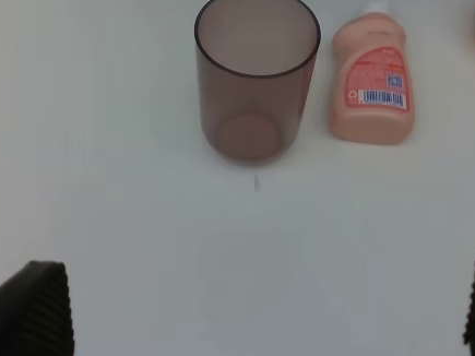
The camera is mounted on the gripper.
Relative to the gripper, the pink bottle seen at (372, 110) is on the right.
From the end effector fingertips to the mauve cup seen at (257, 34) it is 10 in.
